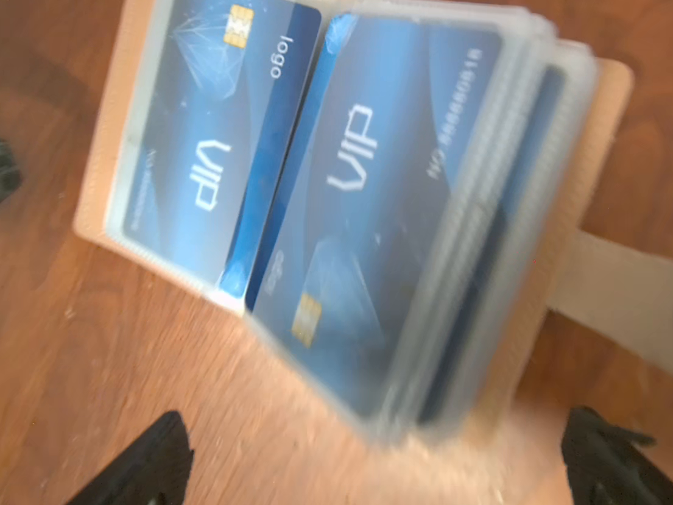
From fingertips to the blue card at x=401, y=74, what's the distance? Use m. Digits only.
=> 0.080
